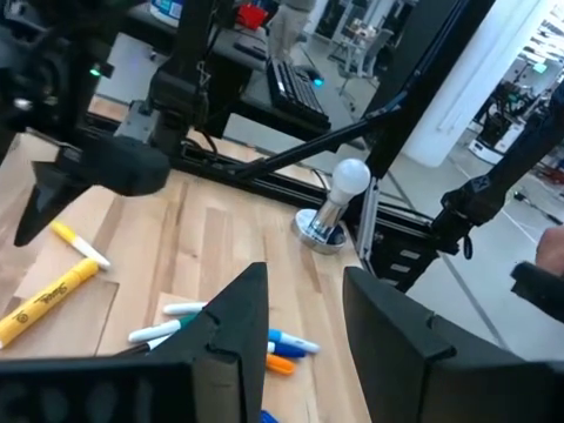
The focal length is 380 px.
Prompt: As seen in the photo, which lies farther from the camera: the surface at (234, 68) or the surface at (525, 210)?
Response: the surface at (525, 210)

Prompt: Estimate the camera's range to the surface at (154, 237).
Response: 49.3 cm

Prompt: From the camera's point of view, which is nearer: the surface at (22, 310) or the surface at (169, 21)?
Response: the surface at (22, 310)

